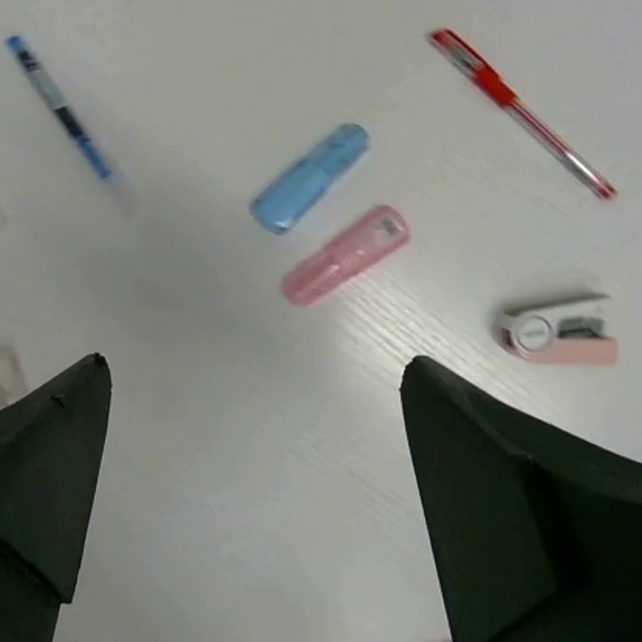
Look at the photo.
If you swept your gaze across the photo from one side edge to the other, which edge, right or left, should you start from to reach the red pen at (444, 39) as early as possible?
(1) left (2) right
(2)
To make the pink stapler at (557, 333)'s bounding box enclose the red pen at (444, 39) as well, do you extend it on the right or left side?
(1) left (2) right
(1)
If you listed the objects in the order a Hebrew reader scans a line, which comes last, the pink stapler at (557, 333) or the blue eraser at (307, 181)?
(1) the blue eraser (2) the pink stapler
(1)
